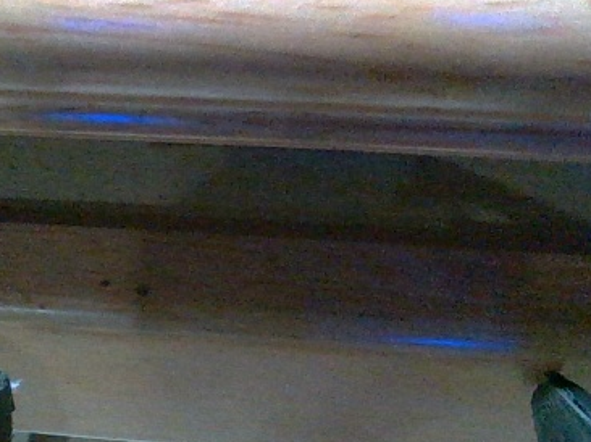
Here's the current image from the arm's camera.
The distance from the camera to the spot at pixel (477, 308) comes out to 0.103 m.
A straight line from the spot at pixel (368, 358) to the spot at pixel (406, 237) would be 0.021 m long.
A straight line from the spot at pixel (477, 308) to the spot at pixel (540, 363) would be 0.013 m long.
